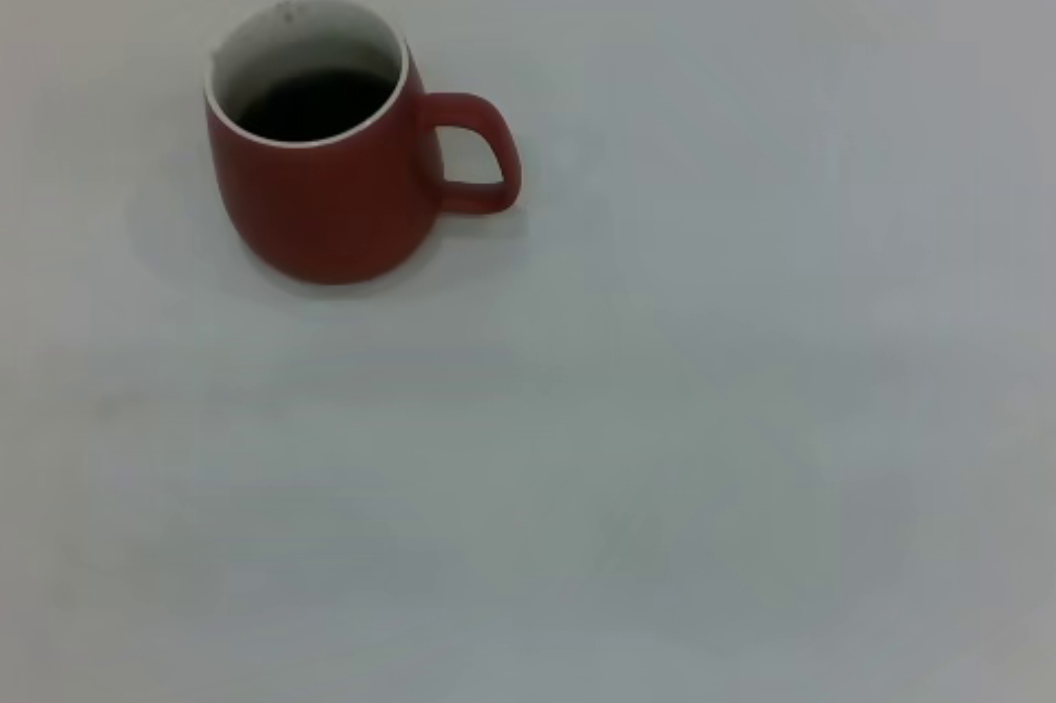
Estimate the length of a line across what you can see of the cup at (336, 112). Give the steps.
Actual size ≈ 10.3 cm
Endpoints: (278, 4), (412, 253)
Apparent size = √((412 - 278)² + (253 - 4)²) = 283 px
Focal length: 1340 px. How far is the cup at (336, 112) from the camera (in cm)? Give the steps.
Depth = focal length × actual size / apparent size = 1340 × 10.3 / 283 = 48.8 cm
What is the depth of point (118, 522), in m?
0.462
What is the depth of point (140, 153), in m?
0.548
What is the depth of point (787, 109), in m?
0.544
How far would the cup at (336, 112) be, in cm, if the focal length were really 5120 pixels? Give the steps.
Depth = focal length × actual size / apparent size = 5120 × 10.3 / 283 = 186.3 cm
